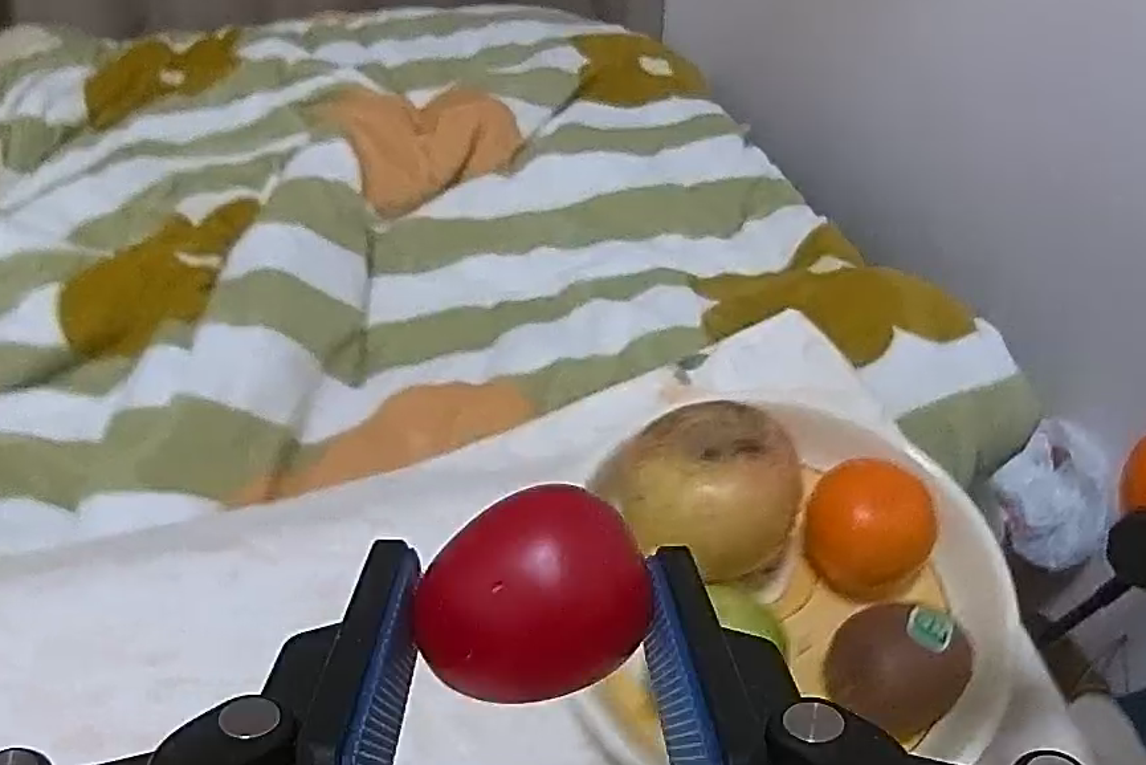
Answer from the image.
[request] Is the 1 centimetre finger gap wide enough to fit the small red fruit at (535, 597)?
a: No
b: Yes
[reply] a: No
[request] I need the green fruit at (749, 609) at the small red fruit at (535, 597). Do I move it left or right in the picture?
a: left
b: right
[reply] a: left
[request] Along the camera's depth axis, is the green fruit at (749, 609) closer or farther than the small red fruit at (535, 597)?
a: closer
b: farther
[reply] b: farther
